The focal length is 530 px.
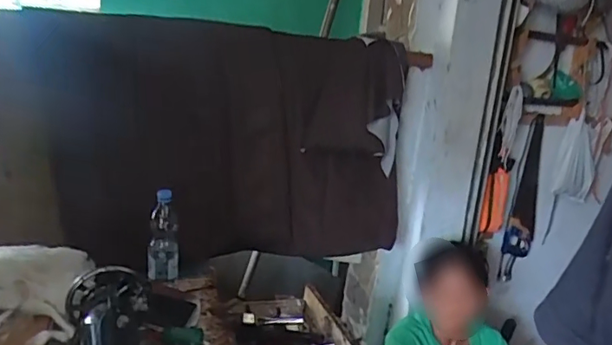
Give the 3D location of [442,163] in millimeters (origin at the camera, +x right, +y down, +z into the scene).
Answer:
(410, -27, 1590)

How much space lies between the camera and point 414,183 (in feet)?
5.101

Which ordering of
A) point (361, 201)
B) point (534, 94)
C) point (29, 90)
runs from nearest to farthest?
point (29, 90) → point (361, 201) → point (534, 94)

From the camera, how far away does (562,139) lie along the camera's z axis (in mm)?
1801

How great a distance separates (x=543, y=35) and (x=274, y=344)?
128.1 centimetres

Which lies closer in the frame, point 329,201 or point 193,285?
point 193,285

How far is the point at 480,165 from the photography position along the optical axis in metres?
1.639

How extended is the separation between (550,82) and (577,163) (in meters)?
0.303

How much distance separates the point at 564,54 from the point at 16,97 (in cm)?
161.7

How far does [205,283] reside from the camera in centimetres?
123.5

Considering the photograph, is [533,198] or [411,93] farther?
[533,198]

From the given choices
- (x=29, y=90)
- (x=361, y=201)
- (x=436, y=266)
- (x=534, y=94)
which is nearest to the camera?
(x=29, y=90)

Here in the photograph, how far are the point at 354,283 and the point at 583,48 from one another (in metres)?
1.084

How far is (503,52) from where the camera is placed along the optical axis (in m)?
1.608

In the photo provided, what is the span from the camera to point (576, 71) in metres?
1.771

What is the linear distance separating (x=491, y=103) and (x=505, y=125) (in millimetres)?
115

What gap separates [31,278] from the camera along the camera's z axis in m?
0.888

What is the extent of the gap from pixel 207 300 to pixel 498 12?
115.1 centimetres

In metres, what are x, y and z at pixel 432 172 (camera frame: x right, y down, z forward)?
(0.377, -0.001, 1.571)

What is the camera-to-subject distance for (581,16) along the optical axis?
5.568 ft

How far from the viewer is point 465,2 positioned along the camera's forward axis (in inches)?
61.07

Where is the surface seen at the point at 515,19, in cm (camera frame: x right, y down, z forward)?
(63.8, -46.6, 161.3)

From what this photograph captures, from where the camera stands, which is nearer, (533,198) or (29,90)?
(29,90)
